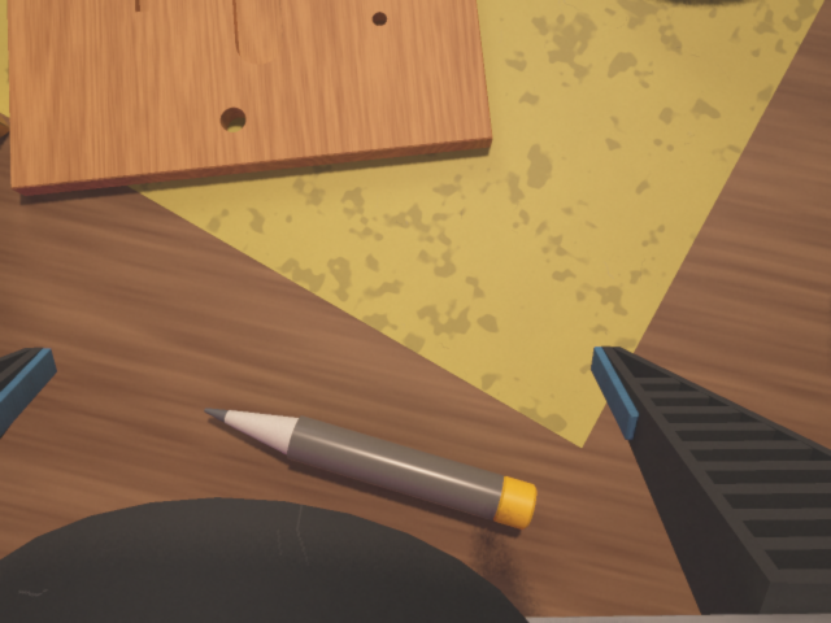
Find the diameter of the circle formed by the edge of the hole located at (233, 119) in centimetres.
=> 1.0 centimeters
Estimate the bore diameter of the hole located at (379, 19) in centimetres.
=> 0.6 centimeters
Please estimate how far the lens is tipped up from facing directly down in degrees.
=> 7°
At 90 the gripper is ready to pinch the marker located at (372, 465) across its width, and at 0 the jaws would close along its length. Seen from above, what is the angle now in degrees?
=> 16°
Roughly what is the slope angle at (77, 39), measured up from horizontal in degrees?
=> 0°
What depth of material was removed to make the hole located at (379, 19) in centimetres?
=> 0.6 centimeters
